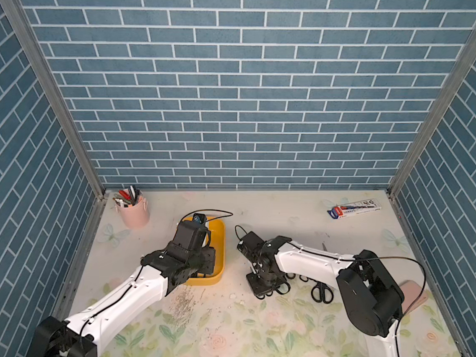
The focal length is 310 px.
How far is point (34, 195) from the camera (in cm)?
86.6
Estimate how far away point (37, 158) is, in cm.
87.6
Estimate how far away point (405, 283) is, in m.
0.957
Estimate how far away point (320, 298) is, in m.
0.938
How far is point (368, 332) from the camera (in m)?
0.550
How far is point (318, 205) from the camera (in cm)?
121.1
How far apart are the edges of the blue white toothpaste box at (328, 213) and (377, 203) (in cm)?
19.4
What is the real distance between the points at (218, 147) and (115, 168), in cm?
41.4
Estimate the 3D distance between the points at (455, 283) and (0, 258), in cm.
125.0
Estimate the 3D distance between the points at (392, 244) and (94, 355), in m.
1.007
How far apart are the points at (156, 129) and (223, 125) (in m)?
0.228
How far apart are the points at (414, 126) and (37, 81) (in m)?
1.198
